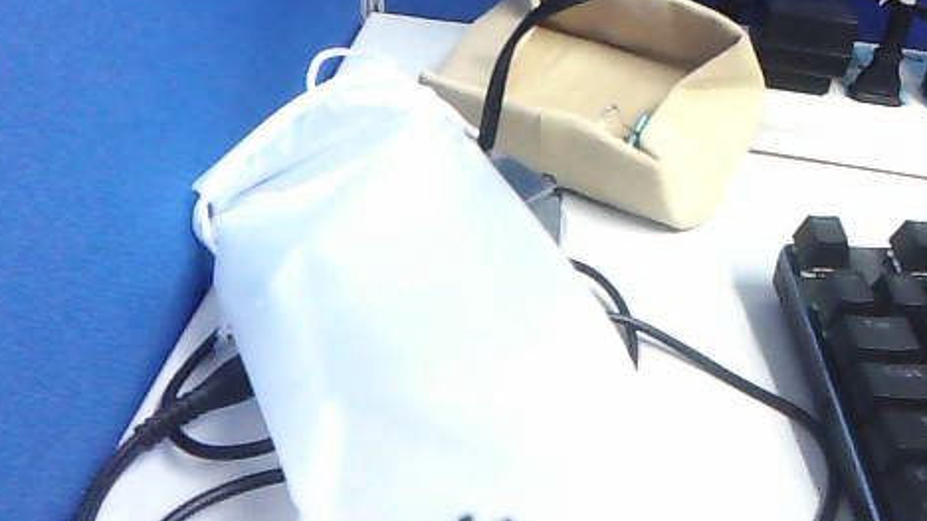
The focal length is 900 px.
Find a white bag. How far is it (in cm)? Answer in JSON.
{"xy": [440, 369], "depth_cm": 24.0}
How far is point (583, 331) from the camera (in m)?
0.24
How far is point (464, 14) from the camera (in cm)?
56.9
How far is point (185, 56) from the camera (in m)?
0.29
